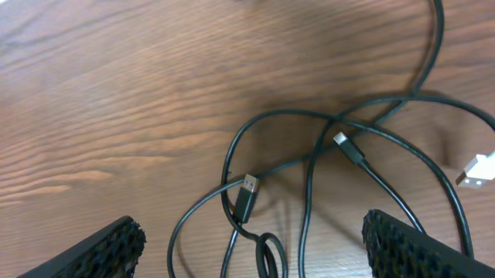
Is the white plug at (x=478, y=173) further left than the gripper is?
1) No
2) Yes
1
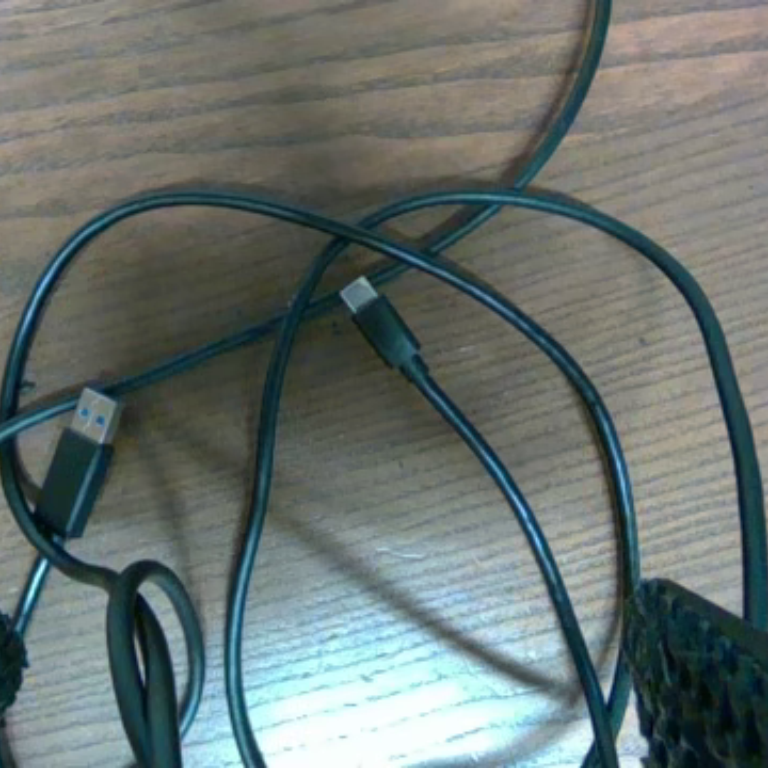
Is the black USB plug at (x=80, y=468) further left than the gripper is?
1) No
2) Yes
2
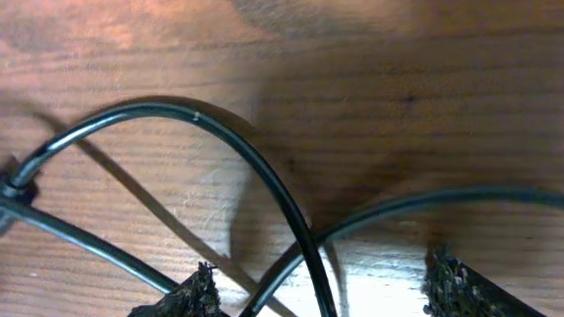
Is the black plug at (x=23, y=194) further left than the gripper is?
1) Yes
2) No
1
